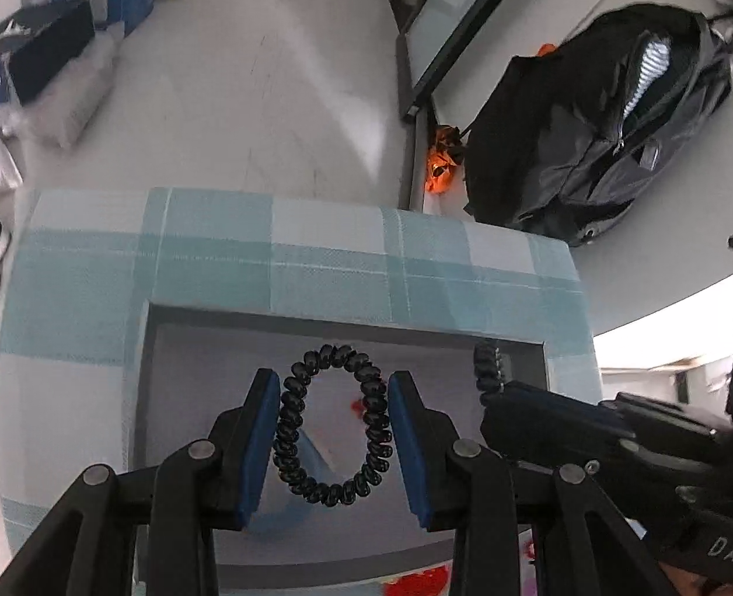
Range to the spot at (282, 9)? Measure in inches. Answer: 39.9in
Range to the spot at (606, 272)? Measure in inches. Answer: 17.3in
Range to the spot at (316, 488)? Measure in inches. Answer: 4.4in
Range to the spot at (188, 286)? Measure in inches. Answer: 6.5in
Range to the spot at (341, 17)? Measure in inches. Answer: 44.6in
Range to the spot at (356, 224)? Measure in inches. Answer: 8.6in
